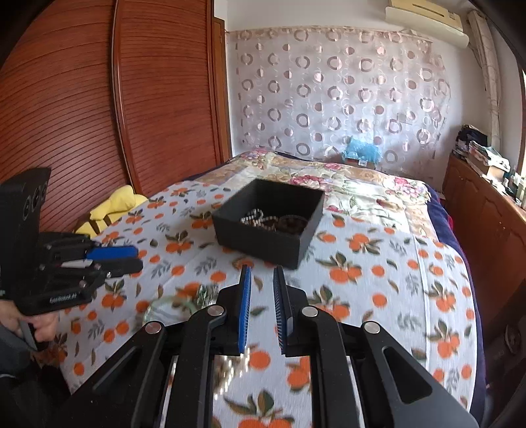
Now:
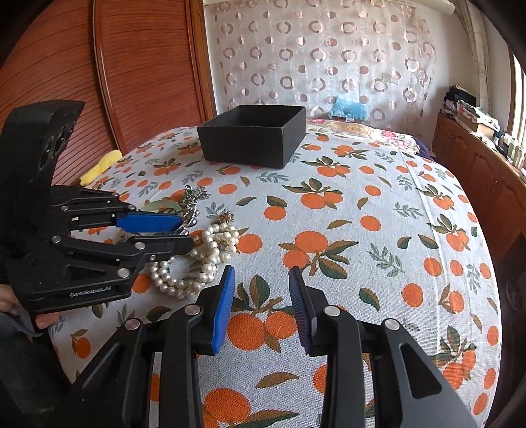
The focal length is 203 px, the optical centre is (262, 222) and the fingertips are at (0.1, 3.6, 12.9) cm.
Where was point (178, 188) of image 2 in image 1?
[191, 278]
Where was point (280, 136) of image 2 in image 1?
[298, 244]
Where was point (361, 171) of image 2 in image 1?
[372, 273]
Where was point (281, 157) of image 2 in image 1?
[296, 260]
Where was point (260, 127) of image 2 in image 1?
[277, 232]
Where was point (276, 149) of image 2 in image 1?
[292, 254]
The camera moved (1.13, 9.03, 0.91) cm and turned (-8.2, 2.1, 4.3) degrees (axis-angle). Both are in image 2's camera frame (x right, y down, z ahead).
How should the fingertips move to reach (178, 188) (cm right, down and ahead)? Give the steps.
Match in image 1: (191, 278)
Lens distortion: too large to triangulate
Estimated depth ≈ 24.9 cm
Right of the camera ≈ -11.0 cm
Down from the camera ≈ -4.5 cm
From the fingertips = (right, down, depth) - fingertips = (-11.0, -4.5, 24.9) - (0.1, 3.6, 12.9) = (-11.1, -8.1, 12.0) cm
Between the fingers? no
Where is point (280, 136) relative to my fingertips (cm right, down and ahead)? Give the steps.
Match in image 1: (298, 244)
Lens distortion: too large to triangulate
Estimated depth ≈ 22.0 cm
Right of the camera ≈ 2.2 cm
Down from the camera ≈ -10.0 cm
From the fingertips = (right, down, depth) - fingertips = (2.2, -10.0, 22.0) - (0.1, 3.6, 12.9) = (2.1, -13.6, 9.1) cm
Between the fingers? no
